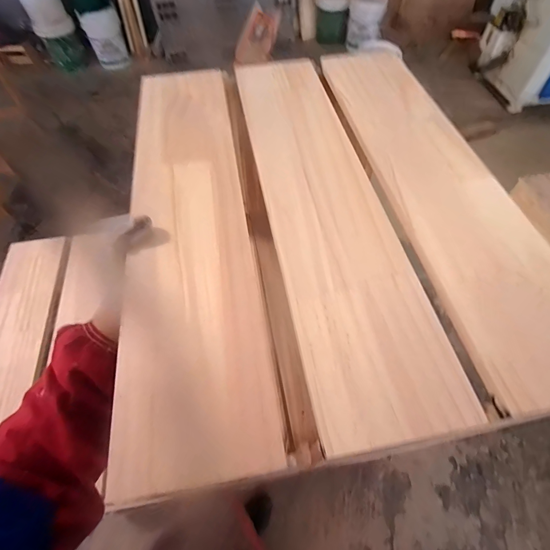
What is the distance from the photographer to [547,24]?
1.964 meters

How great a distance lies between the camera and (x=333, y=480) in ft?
3.988

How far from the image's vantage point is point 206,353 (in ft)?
0.955

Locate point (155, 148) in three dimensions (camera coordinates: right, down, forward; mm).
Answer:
(-157, -166, 430)

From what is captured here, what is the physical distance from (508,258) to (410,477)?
3.866ft

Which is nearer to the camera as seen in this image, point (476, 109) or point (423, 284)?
point (423, 284)

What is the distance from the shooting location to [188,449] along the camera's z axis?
249mm

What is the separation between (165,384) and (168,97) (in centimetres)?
43.3

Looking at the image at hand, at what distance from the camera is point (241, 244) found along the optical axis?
1.157 feet

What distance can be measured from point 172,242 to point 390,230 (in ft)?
0.780

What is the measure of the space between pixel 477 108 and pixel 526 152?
455mm

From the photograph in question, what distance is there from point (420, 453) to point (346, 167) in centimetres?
124.6

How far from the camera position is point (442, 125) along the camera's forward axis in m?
0.461

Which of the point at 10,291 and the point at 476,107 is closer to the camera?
the point at 10,291

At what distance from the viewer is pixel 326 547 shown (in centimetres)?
109.7

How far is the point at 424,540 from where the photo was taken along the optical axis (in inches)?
43.45

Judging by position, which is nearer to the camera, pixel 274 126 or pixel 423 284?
pixel 423 284

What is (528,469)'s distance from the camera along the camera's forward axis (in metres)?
1.222

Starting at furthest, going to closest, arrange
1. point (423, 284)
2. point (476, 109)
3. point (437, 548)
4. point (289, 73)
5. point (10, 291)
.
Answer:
point (476, 109)
point (437, 548)
point (10, 291)
point (289, 73)
point (423, 284)

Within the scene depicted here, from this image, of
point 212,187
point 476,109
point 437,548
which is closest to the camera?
point 212,187

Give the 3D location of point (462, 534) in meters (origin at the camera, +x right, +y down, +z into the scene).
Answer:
(0.637, 0.880, 1.108)

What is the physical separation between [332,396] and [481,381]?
0.427ft

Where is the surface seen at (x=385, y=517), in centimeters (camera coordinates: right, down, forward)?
(38.6, 84.8, 114.2)
